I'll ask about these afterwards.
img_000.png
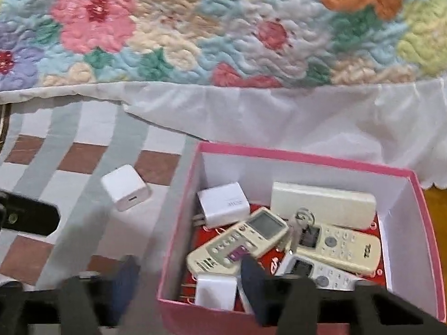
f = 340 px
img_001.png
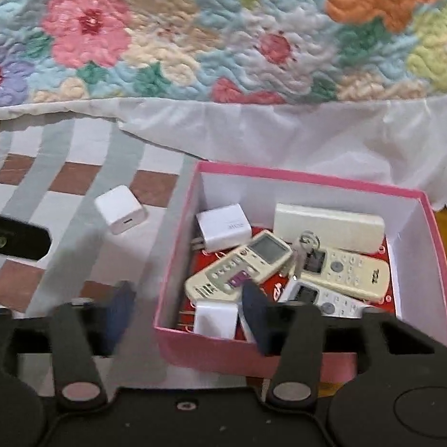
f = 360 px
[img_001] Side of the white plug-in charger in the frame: left.
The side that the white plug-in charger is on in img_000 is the left.
